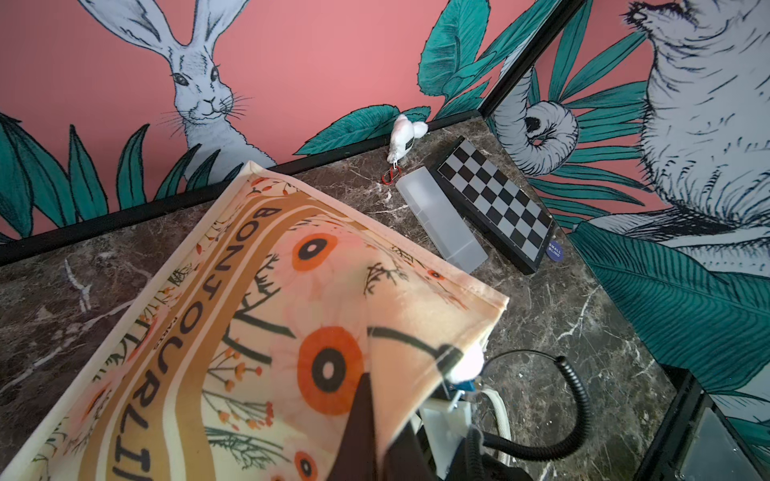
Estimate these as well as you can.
Range to the chessboard?
Options: 202.7 centimetres | 85.9 centimetres | 131.9 centimetres | 55.9 centimetres

55.9 centimetres

Determine the length of the chessboard.
Options: 18.3 centimetres | 41.6 centimetres | 27.6 centimetres

27.6 centimetres

How far into the scene is the small white toy bird, counting from the camera?
Options: 232.9 centimetres | 109.4 centimetres | 24.2 centimetres | 51.4 centimetres

51.4 centimetres

